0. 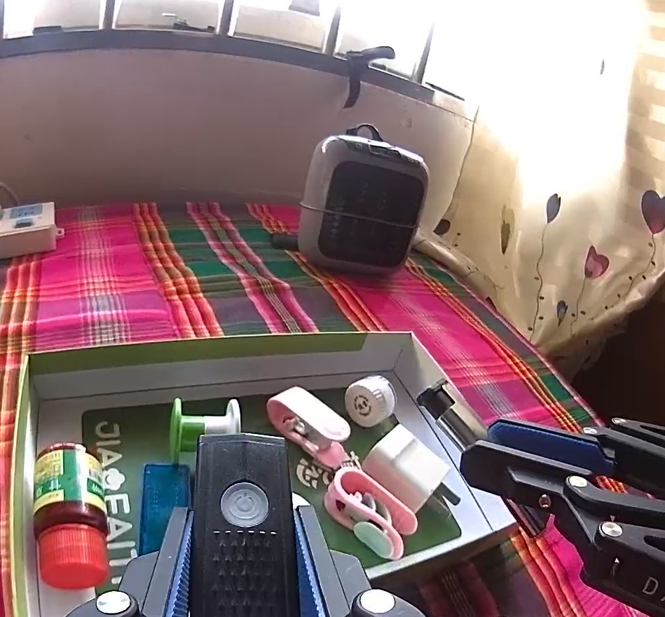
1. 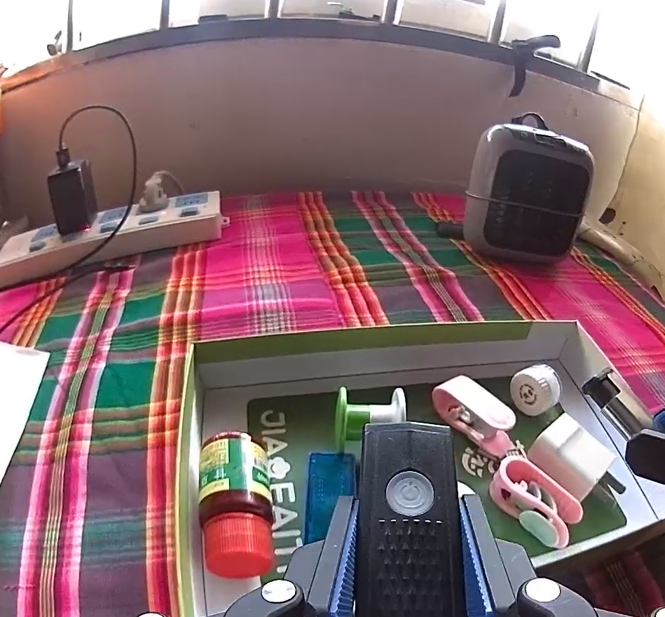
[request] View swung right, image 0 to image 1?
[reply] No
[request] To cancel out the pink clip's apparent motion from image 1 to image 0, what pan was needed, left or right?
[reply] Left
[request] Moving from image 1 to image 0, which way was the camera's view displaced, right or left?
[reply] Right
